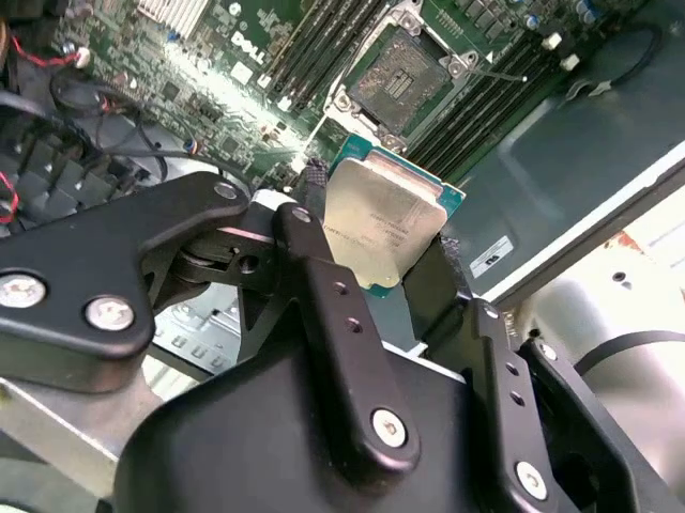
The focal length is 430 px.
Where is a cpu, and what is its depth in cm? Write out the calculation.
Pixel: (381, 229)
Edge pixels: (326, 187), (426, 248)
Size in the image = sqrt((426 - 326)^2 + (248 - 187)^2) = 117 px
Real size ≈ 4.2 cm
Depth = focal length * real size / size in the image = 430 * 4.2 / 117 = 15.4 cm
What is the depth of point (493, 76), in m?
0.306
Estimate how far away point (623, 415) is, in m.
0.300
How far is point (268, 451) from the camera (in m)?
0.058
